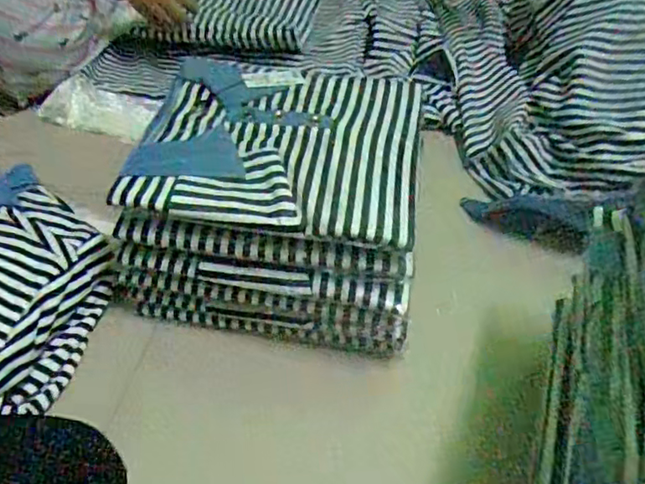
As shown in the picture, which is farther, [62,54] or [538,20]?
[538,20]

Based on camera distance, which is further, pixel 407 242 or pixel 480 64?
pixel 480 64

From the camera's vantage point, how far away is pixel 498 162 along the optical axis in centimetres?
77.3

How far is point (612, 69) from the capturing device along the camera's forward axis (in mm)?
775

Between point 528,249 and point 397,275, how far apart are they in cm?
27.0

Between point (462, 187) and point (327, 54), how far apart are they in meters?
0.341

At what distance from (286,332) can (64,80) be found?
476mm

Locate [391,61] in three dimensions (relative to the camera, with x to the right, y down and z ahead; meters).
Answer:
(0.106, -0.277, 0.915)

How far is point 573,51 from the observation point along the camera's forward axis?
79.6cm

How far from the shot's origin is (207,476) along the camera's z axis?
25.40 inches

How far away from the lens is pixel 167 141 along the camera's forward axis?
0.565 meters

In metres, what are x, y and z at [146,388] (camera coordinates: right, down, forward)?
(-0.190, 0.157, 0.640)

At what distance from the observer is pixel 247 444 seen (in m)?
0.650

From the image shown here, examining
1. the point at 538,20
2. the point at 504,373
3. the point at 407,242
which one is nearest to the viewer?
the point at 407,242

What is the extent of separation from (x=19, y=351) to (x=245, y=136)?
0.915 feet

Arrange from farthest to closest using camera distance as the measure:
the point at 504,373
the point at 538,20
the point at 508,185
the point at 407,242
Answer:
the point at 538,20
the point at 508,185
the point at 504,373
the point at 407,242

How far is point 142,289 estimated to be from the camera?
0.581 metres

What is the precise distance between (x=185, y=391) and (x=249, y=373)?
0.072 m

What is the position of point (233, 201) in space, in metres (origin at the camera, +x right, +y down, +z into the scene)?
(-0.079, -0.036, 0.521)

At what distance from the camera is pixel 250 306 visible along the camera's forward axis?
0.576 metres

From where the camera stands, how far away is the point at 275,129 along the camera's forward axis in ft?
1.873

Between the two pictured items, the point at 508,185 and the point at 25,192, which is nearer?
the point at 25,192

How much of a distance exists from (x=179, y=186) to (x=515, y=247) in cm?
41.4
